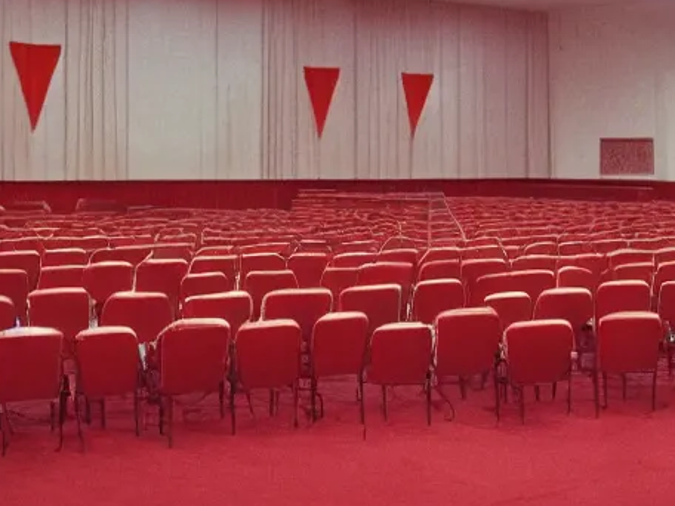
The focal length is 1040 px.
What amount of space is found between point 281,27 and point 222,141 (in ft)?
10.5

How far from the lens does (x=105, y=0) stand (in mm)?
22657

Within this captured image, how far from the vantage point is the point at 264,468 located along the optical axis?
17.4 ft

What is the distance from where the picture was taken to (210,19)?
2410 cm

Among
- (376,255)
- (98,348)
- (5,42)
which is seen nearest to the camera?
(98,348)

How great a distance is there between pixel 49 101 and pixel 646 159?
1582cm

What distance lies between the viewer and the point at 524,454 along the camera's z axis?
5.47m

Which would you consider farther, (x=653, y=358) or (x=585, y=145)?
(x=585, y=145)

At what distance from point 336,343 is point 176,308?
8.08 feet

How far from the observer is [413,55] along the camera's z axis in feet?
89.9

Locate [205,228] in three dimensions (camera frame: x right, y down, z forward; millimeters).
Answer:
(-1757, -328, 13898)

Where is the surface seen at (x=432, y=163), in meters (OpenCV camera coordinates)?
(2.58, -2.42, 27.97)

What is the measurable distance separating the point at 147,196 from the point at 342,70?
20.2 ft

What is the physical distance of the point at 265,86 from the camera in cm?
2507

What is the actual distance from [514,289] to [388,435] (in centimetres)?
262

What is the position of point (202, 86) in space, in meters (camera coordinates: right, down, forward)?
(-3.14, -3.86, 24.13)

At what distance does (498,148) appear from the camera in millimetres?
29190

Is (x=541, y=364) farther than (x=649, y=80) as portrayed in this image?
No

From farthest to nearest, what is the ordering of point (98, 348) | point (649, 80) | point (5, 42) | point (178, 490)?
1. point (649, 80)
2. point (5, 42)
3. point (98, 348)
4. point (178, 490)

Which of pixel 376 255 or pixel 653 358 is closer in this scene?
pixel 653 358

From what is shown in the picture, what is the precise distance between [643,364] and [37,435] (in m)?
3.67

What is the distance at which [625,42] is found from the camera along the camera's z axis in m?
28.3

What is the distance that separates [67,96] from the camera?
883 inches
